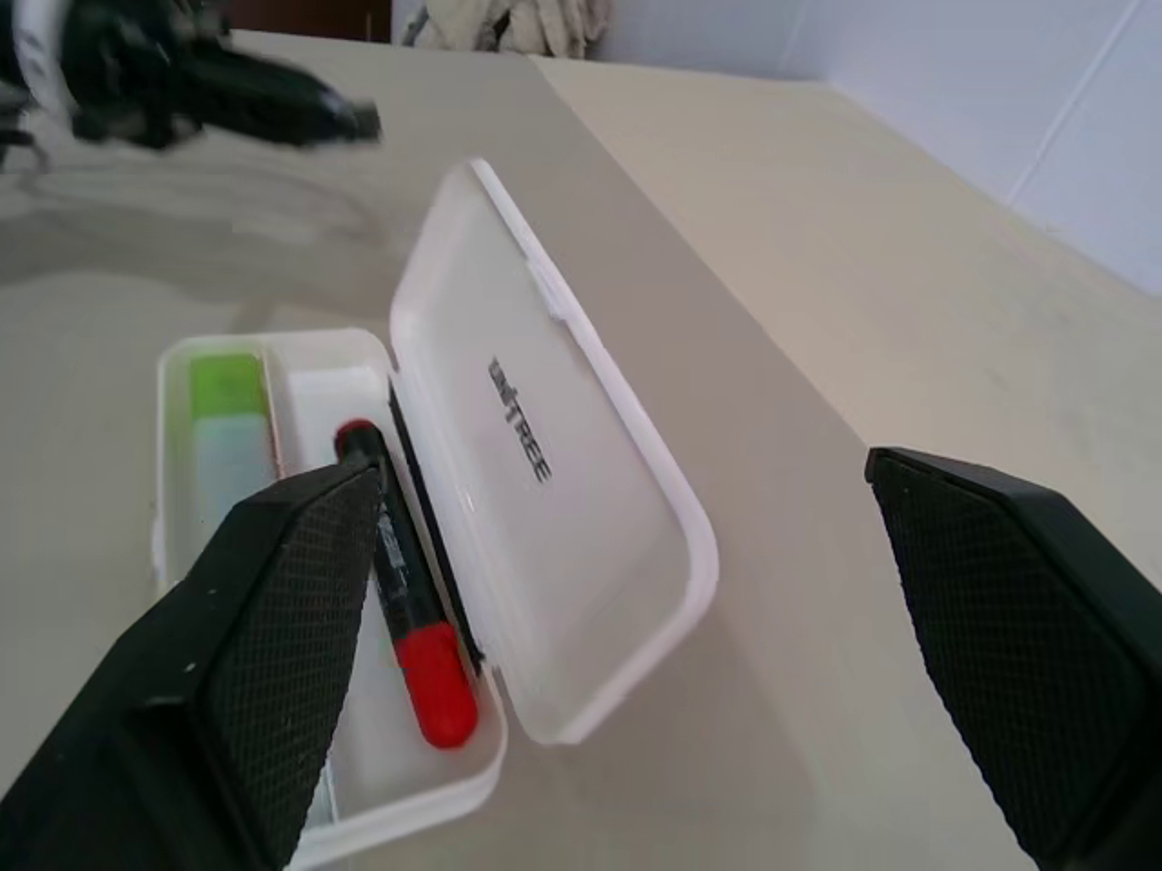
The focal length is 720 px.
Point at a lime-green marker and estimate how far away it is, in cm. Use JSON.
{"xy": [236, 467], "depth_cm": 25.0}
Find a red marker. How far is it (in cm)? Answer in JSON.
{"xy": [425, 645], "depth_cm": 21.0}
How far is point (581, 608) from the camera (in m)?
0.188
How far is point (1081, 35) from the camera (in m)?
0.591
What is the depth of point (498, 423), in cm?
23.7
